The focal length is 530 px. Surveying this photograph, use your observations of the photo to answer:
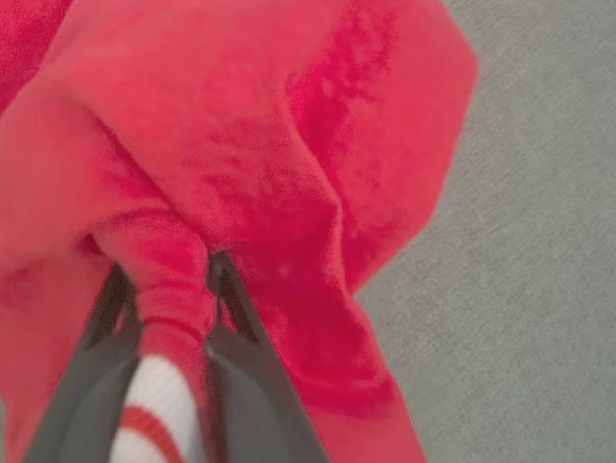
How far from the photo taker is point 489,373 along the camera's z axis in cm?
26.0

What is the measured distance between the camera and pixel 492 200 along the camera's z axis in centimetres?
26.2

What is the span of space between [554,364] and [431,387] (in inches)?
2.54

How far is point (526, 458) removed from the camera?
0.885 feet

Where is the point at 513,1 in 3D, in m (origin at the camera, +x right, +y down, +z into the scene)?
(0.100, -0.114, 0.276)

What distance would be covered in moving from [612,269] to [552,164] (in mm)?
59

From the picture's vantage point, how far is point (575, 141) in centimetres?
28.2

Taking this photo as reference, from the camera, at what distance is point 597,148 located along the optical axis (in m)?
0.287

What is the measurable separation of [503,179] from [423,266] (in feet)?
0.191

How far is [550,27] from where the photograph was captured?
0.282 meters

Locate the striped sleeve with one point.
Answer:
[158, 417]

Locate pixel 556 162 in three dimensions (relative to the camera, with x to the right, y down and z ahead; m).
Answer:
(0.115, -0.034, 0.277)

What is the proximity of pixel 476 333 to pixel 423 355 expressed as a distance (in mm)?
28

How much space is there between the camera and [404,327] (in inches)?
9.60

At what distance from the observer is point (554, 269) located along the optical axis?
0.274 m
